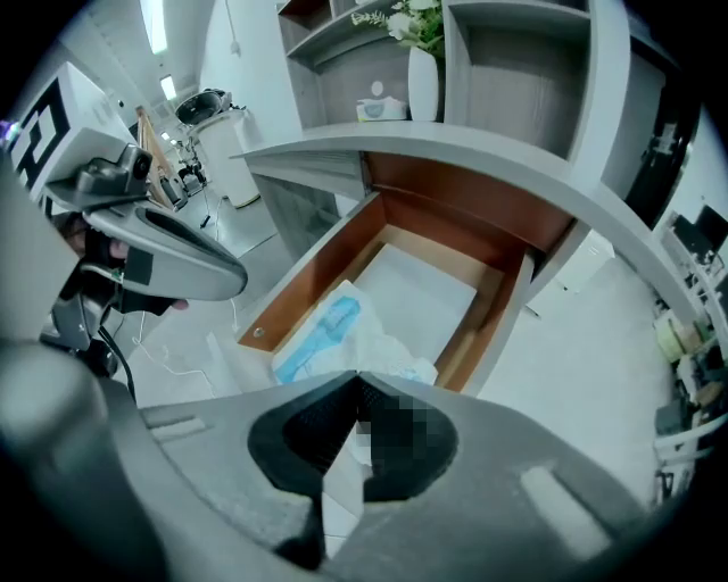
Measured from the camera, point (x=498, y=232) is 13.3 centimetres away.
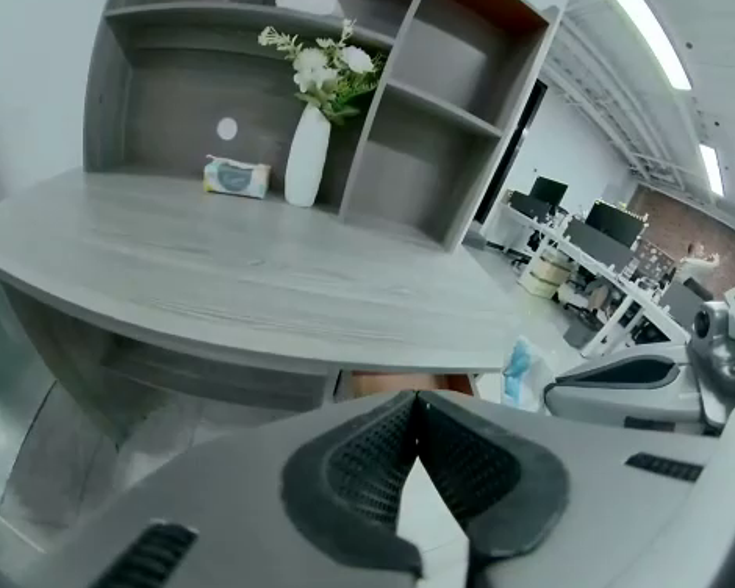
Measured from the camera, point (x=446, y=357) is 22.8 centimetres away.
